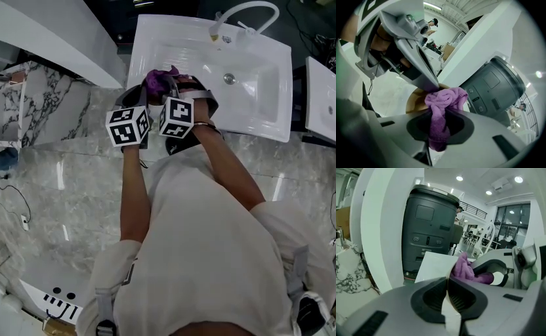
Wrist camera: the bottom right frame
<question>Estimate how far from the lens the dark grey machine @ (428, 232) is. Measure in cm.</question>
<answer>approx. 55.5 centimetres</answer>
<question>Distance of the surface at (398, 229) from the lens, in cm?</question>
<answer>approx. 39.5 centimetres</answer>
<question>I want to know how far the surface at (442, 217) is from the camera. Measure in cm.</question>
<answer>approx. 52.9 centimetres</answer>
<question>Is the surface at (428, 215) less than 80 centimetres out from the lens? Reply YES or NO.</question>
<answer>YES</answer>
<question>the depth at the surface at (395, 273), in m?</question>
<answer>approx. 0.473 metres</answer>
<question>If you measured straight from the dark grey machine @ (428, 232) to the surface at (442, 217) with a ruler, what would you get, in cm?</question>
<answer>approx. 19.5 centimetres</answer>
